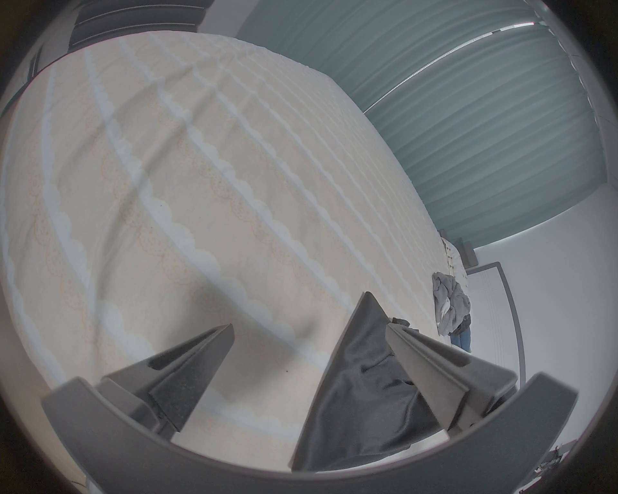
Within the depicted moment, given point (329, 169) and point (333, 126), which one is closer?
point (329, 169)

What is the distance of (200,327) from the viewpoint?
95 mm

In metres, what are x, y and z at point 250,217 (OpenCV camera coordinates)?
(-0.054, -0.028, 0.150)

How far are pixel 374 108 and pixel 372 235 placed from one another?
1.356 m

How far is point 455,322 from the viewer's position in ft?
1.385

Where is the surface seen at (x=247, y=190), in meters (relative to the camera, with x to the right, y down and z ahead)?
(-0.061, -0.057, 0.156)

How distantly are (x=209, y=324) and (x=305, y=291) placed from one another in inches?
3.64

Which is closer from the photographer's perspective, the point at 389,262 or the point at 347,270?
the point at 347,270

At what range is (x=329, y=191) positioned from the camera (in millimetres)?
249

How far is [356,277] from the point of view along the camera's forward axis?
0.225 m

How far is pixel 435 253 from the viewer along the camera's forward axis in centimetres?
73.7

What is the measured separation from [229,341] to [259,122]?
0.853 ft

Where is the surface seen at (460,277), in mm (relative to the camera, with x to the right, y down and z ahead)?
(1016, 197, 862)

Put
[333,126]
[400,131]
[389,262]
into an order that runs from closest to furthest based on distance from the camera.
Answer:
[389,262]
[333,126]
[400,131]

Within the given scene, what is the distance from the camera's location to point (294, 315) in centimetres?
14.8

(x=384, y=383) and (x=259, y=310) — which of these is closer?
(x=259, y=310)

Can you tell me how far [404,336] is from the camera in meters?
0.074

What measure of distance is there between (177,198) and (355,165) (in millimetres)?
368

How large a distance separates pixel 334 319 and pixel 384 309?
11.9cm

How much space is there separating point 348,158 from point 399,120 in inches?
46.86

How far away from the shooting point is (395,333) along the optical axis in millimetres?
82

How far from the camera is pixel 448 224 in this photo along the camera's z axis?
134.5 cm

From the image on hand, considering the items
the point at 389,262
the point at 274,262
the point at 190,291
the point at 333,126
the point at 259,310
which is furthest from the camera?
the point at 333,126
